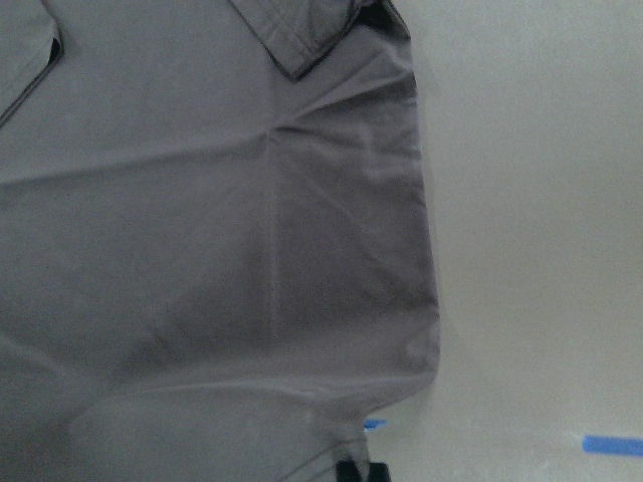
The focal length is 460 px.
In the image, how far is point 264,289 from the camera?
0.334 metres

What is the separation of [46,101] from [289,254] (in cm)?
26.0

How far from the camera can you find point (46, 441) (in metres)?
0.378

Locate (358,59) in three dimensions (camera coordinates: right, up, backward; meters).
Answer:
(0.024, 0.124, -0.321)

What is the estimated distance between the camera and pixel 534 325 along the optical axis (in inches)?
11.12

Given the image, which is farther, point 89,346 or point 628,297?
point 89,346

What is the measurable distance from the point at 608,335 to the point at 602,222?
0.067 m

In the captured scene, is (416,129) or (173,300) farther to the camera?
(173,300)

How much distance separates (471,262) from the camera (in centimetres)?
29.5

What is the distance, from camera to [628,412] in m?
0.266

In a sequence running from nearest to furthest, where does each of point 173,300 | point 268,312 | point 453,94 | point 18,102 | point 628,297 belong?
point 628,297, point 453,94, point 268,312, point 173,300, point 18,102

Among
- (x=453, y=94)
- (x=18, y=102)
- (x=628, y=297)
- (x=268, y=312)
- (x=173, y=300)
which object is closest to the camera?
(x=628, y=297)

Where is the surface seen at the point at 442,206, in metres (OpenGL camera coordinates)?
(0.078, 0.022, -0.301)

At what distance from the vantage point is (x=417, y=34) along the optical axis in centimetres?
31.1

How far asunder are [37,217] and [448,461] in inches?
14.73

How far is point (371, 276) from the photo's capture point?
0.312m

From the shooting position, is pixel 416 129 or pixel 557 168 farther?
pixel 416 129

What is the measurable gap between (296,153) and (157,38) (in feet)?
0.507

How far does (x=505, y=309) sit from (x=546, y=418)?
6.8cm

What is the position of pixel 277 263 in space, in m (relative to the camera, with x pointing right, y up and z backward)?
(-0.032, -0.017, -0.332)

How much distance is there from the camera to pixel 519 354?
0.284 m

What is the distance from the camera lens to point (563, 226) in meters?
0.280

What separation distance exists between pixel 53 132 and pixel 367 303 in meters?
0.304
